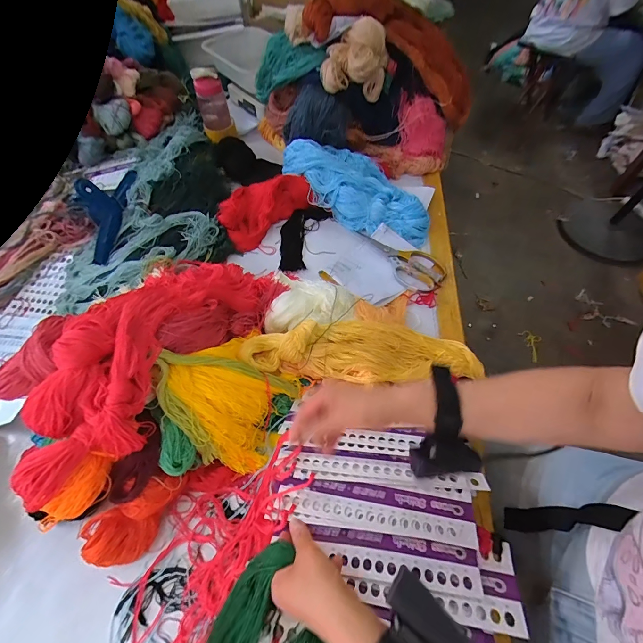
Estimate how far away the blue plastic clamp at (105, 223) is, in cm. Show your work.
Endpoints: (134, 170), (96, 264)
Physical size ≈ 22.1 cm
Size in pixels = √((134 − 96)² + (264 − 170)²) = 101 px
Focal length ≈ 340 px
Distance from the camera = focal length × physical size / size in pixels = 340 × 22.1 / 101 = 74.4 cm
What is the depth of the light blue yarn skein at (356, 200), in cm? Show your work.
Endpoints: (292, 141), (423, 245)
Physical size ≈ 39.2 cm
Size in pixels = √((423 − 292)² + (245 − 141)²) = 167 px
Distance from the camera = focal length × physical size / size in pixels = 340 × 39.2 / 167 = 79.8 cm
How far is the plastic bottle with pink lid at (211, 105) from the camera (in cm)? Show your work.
Endpoints: (200, 67), (223, 138)
Physical size ≈ 19.2 cm
Size in pixels = √((223 − 200)² + (138 − 67)²) = 75 px
Distance from the camera = focal length × physical size / size in pixels = 340 × 19.2 / 75 = 87.0 cm
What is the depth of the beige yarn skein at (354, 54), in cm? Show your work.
Endpoints: (370, 16), (370, 102)
Physical size ≈ 20.5 cm
Size in pixels = 102 − 16 = 86 px
Distance from the camera = focal length × physical size / size in pixels = 340 × 20.5 / 86 = 81.0 cm
